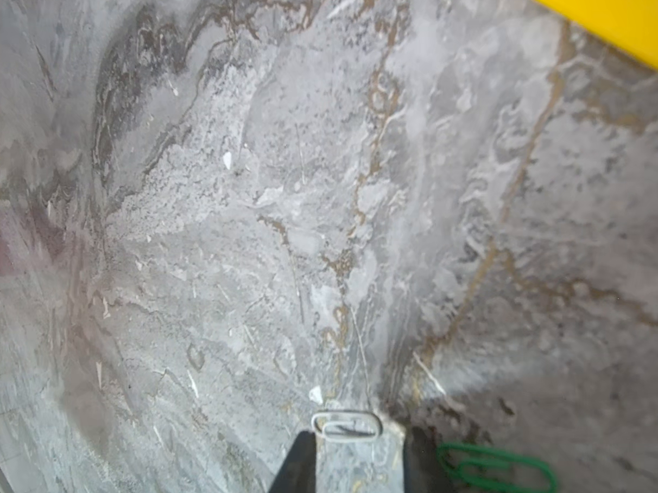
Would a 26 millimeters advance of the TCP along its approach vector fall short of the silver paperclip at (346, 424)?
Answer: no
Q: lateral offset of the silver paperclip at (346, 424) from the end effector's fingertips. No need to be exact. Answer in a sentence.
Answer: For the fingers to line up with the silver paperclip at (346, 424), the hand should shift 6 millimeters to the left.
